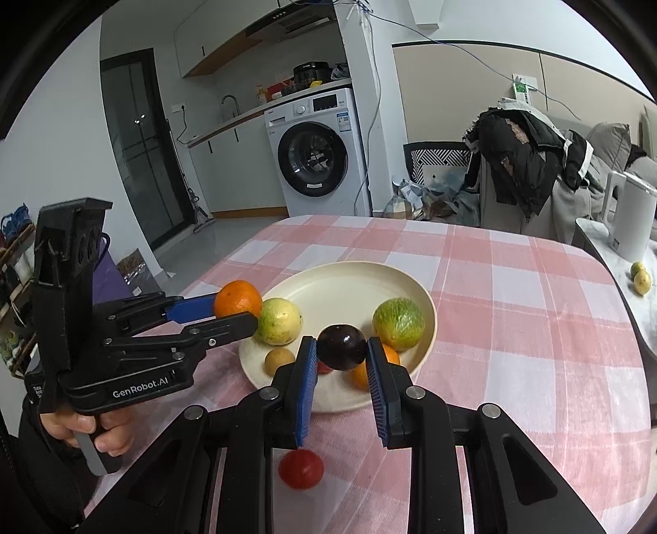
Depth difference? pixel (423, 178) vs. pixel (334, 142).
0.39 m
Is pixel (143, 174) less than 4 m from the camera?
yes
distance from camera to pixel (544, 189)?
0.70 m
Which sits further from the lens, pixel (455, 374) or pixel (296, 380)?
pixel (455, 374)
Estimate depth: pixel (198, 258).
1.74 m
